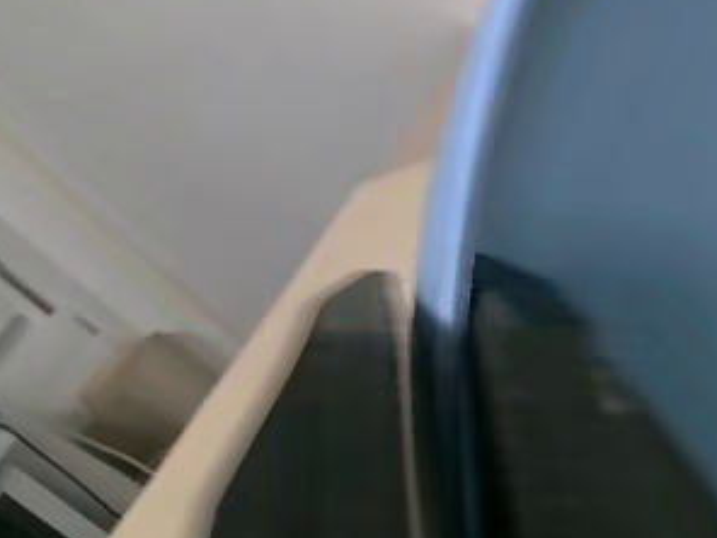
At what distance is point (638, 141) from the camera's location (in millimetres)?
126

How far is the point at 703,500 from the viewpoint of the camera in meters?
0.066

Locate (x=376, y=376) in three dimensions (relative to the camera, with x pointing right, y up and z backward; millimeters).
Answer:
(1, -8, -74)

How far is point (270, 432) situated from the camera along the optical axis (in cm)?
6.9

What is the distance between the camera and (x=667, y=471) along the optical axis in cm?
6.7

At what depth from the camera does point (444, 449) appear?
80 millimetres

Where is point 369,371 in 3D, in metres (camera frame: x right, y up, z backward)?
(0.001, -0.008, -0.075)

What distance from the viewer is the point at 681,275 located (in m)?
0.131

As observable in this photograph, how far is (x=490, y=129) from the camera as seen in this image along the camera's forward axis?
0.282 feet

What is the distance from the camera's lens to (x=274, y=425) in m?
0.070

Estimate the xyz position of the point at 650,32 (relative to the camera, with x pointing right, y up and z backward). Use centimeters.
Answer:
(3.9, 3.1, -12.7)

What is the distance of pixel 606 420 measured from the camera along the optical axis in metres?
0.070
